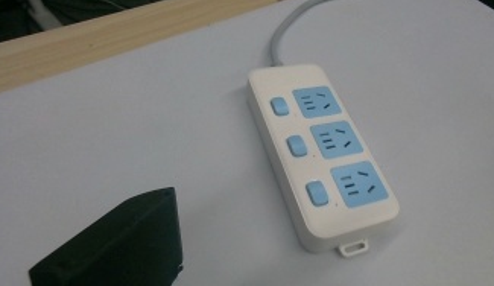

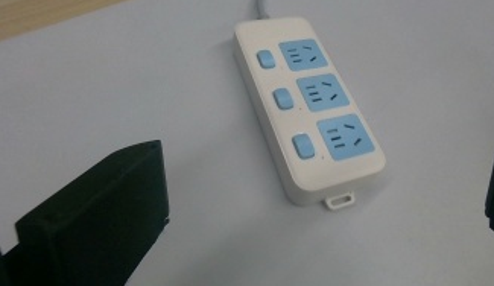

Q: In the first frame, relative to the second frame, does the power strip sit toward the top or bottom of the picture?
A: bottom
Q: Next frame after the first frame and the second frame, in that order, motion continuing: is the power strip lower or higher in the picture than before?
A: higher
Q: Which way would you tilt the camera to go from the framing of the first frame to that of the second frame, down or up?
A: down
